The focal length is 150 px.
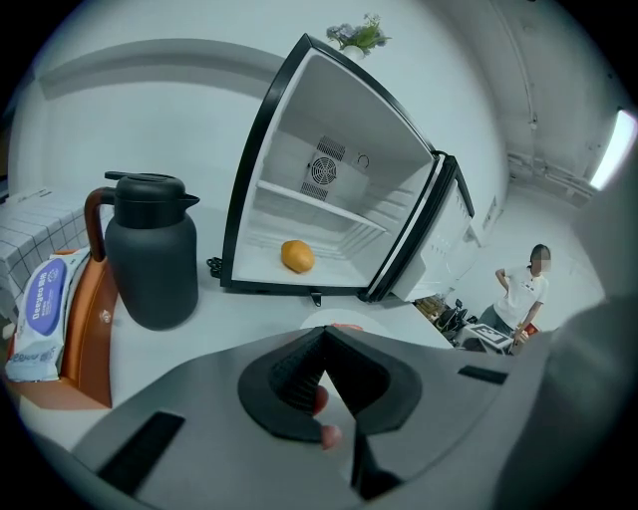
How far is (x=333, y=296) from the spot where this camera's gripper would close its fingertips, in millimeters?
334

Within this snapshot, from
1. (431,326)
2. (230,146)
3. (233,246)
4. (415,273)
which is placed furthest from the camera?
(230,146)

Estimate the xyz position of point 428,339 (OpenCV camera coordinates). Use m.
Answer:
(0.353, 0.283, 0.397)

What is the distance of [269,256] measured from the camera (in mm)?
371

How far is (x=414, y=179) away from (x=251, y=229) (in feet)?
1.613

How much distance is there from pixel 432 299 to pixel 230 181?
275.5cm

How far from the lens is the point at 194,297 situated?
20.7cm

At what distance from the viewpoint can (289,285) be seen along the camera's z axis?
33.0 centimetres

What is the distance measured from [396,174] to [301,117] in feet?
1.053

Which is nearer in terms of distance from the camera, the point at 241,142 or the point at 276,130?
the point at 276,130

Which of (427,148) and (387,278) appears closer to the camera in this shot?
(427,148)

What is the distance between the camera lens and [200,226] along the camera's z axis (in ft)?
1.520

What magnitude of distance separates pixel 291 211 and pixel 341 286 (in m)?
0.273

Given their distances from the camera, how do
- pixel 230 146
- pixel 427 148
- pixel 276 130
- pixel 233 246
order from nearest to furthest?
pixel 233 246
pixel 427 148
pixel 276 130
pixel 230 146

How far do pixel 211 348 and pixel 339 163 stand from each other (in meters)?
0.553

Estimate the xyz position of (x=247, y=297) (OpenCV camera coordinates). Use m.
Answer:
(-0.164, 0.098, 0.310)

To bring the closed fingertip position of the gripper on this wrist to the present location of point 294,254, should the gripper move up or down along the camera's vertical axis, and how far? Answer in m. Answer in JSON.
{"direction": "up", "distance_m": 0.052}

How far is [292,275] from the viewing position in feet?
1.130

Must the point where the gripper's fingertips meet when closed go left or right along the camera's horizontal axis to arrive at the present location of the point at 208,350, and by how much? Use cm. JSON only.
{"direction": "left", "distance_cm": 18.5}

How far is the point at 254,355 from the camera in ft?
0.202

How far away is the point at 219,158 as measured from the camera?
0.559 metres

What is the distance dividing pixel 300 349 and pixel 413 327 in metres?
0.518

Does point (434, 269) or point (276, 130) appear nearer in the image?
point (276, 130)

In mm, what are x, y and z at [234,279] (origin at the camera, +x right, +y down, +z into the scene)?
(-167, 50, 266)

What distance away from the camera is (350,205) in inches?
20.70

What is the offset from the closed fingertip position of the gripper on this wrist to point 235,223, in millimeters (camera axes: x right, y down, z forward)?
(-144, -101, 108)

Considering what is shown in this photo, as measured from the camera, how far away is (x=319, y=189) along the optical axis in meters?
0.454
